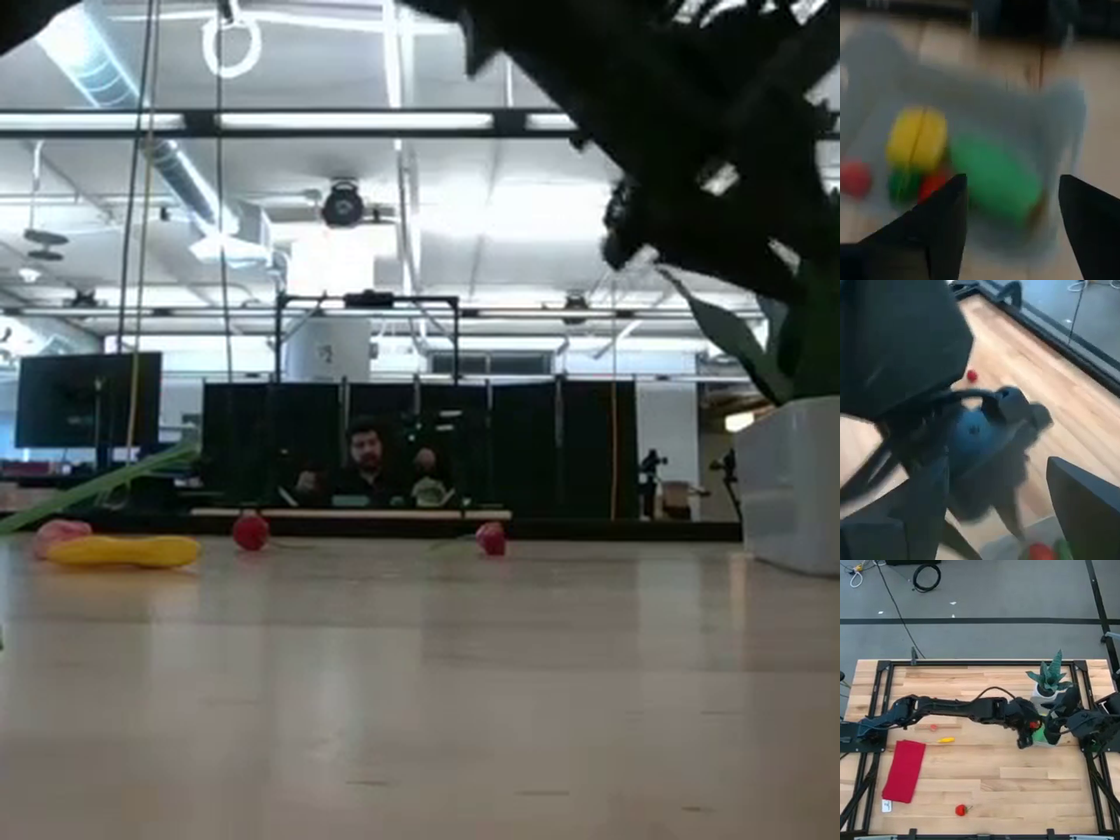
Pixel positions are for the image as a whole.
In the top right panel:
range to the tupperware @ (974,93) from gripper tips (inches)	6.5
